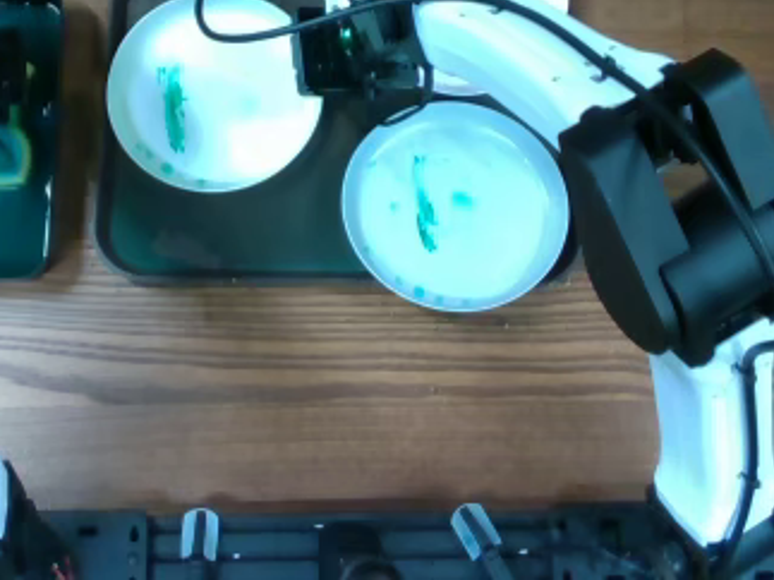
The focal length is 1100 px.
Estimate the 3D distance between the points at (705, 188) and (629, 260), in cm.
6.8
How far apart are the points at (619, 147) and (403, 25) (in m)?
0.22
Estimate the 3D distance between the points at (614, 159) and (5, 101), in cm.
49.0
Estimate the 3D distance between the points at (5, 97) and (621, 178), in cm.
49.4
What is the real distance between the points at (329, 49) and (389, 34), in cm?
15.8
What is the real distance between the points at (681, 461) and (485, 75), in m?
0.26
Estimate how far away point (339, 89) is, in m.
0.85
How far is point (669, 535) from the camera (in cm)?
70.4
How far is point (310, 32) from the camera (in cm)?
84.6
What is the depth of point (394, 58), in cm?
79.5
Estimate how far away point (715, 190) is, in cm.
53.9
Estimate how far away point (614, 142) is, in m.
0.50
